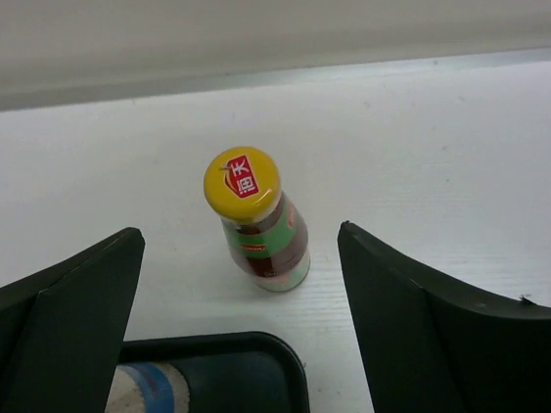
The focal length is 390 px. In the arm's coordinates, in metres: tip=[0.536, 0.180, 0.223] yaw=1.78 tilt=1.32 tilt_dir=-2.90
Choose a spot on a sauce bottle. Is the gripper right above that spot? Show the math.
Sauce bottle: pixel (264, 226)
Spot straight below the gripper: (284, 307)
Offset right in the image ~ 0.006 m, after correcting for the viewing angle (in raw pixels, the point is left of the landing spot)
Offset up in the image ~ 0.013 m
Image right, in the arm's axes = (cos(yaw), sin(yaw)) = (cos(1.78), sin(1.78)) = (-0.208, 0.978)
Image up, in the arm's axes = (-sin(yaw), cos(yaw)) = (-0.978, -0.208)
Move = offset right * image right + offset up * image up = 0.006 * (-0.208, 0.978) + 0.013 * (-0.978, -0.208) = (-0.014, 0.003) m
Target = tip + move = (0.536, 0.180) + (-0.014, 0.003) = (0.522, 0.183) m
Length of the move = sqrt((-0.014)**2 + 0.003**2) = 0.014 m
Lined up (within 0.02 m)? 0.014 < 0.02, so yes
